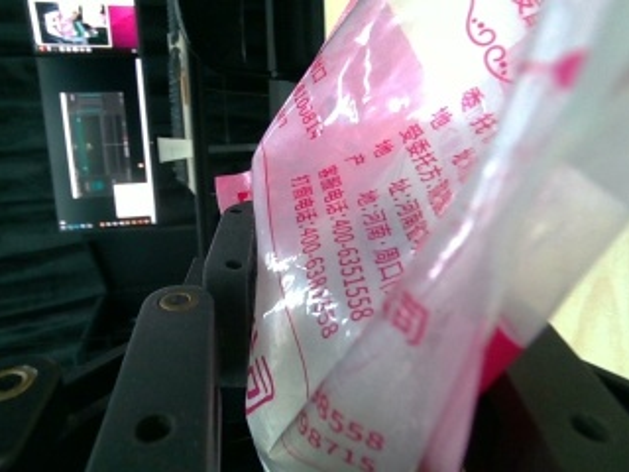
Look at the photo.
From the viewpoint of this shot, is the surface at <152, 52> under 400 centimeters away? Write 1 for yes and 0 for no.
1
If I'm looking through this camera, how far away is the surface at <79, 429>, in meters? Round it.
0.06 meters.
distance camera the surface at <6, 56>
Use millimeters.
2250 millimeters.
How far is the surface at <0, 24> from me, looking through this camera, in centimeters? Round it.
221 centimeters.
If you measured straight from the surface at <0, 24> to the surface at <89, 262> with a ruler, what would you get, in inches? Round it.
56 inches.
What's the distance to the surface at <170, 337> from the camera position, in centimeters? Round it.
7 centimeters.
